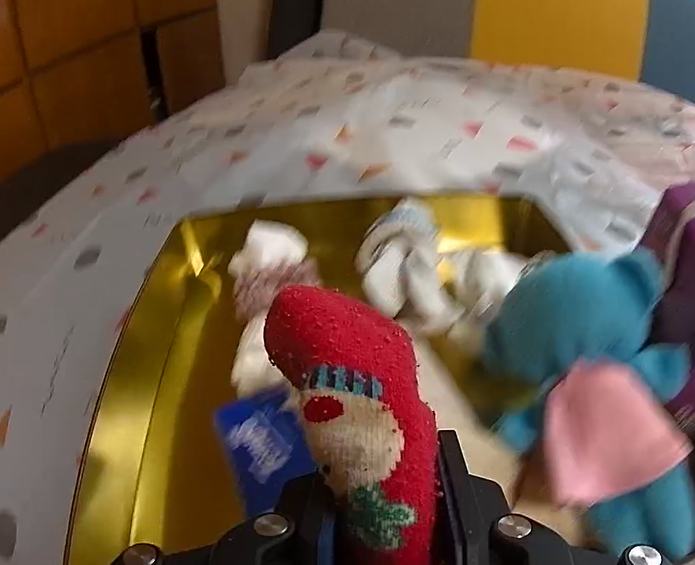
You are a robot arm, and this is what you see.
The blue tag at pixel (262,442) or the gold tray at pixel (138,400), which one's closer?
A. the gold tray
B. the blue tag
B
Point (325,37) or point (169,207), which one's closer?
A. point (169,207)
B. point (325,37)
A
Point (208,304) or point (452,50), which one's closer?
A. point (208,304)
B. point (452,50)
A
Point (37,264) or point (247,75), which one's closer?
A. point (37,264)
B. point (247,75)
A
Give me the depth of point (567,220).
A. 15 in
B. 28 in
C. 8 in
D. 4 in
A
